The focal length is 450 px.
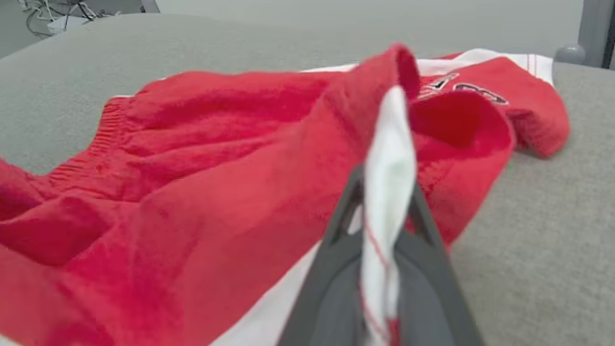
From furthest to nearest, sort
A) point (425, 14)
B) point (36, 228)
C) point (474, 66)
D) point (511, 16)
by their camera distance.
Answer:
1. point (425, 14)
2. point (511, 16)
3. point (474, 66)
4. point (36, 228)

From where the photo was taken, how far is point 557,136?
0.216m

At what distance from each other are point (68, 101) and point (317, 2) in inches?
20.82

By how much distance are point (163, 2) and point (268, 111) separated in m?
0.977

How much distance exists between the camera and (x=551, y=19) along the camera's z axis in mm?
553

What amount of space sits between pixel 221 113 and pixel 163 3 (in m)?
0.962

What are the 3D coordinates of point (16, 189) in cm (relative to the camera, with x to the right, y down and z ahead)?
(-12.6, 0.7, 21.7)

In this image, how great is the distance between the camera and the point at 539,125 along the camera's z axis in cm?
21.3

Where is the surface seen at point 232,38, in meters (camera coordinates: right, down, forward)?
(-0.073, -0.135, 0.459)

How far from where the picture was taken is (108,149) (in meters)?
0.281

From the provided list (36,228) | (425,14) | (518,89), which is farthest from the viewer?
(425,14)

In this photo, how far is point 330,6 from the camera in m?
0.796

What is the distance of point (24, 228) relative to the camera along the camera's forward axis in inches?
7.65

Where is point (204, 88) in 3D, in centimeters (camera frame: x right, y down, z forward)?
(-6.2, -5.2, 28.4)

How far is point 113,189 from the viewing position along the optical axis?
0.239 meters

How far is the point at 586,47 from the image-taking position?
54.8cm

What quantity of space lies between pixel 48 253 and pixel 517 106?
222 millimetres

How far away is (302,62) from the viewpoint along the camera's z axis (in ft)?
1.250

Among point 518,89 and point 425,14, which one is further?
point 425,14

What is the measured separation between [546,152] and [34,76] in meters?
0.468

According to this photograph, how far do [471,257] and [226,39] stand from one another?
0.359 m

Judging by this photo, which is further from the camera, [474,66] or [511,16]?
[511,16]

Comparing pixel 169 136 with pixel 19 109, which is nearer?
pixel 169 136
